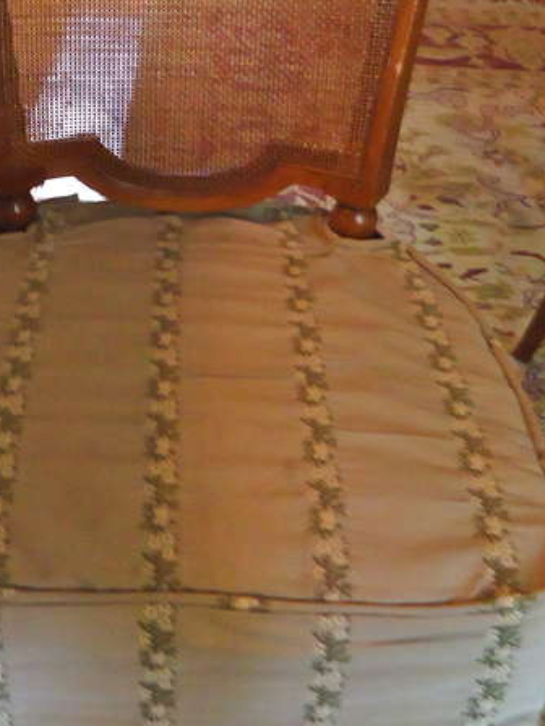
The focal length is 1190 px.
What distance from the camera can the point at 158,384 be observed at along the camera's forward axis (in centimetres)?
91

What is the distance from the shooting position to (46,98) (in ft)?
3.63

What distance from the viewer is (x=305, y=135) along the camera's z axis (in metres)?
1.14

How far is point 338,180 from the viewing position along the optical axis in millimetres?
1139

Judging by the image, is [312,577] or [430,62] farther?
[430,62]

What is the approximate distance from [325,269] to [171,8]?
29 cm

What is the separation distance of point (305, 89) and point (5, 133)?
287 millimetres

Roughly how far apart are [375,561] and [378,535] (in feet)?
0.07

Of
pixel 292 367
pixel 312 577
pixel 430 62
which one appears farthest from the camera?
pixel 430 62

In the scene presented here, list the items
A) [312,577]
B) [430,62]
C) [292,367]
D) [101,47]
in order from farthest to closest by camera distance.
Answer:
1. [430,62]
2. [101,47]
3. [292,367]
4. [312,577]

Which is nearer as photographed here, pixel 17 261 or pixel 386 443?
pixel 386 443

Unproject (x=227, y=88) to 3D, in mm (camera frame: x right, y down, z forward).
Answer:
(-43, -263, 1125)

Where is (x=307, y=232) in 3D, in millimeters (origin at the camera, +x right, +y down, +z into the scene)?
(32, -124, 1124)

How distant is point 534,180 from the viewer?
2227 mm

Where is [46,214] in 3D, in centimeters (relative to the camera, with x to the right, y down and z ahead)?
(-22, -14, 113)

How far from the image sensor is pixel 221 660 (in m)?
0.80

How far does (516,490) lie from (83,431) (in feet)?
1.02

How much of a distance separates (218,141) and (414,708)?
56 cm

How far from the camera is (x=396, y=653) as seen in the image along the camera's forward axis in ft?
2.61

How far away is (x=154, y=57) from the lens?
3.64ft

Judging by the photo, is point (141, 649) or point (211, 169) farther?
point (211, 169)

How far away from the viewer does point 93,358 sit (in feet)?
3.03

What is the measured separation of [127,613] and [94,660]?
1.9 inches
